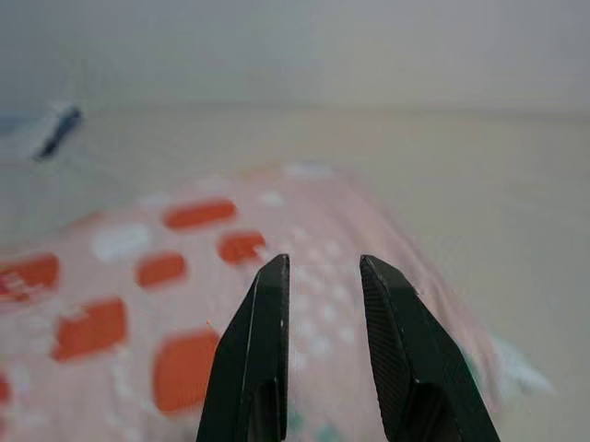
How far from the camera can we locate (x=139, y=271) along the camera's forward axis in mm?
328

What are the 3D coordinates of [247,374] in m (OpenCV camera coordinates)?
(-0.009, 0.029, 0.068)

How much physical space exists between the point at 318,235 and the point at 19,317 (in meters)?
0.26

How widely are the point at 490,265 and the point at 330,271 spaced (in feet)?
1.03

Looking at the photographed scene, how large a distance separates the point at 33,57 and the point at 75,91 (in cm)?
10.2

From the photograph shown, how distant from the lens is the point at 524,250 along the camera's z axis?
1.809ft

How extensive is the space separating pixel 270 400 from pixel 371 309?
3.7 cm

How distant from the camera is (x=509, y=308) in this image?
0.47 m

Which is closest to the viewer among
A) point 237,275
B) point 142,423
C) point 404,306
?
point 404,306

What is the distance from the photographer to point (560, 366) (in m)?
0.41

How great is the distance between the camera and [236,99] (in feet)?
2.86

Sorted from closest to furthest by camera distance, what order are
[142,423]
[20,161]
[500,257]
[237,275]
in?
[142,423], [237,275], [500,257], [20,161]

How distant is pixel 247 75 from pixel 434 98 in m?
0.42

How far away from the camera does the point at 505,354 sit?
0.30m

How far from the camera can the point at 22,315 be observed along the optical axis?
0.30 metres

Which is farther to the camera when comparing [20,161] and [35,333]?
[20,161]

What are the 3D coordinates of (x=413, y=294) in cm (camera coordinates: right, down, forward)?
(2.7, 1.8, 8.6)

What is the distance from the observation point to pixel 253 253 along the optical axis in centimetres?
34.3

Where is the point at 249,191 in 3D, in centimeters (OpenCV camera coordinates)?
(-5.1, -2.7, 41.8)

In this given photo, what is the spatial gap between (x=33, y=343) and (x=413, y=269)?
0.31 meters

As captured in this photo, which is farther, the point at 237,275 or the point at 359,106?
the point at 359,106

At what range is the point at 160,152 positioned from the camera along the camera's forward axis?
774 millimetres

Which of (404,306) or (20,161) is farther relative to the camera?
(20,161)
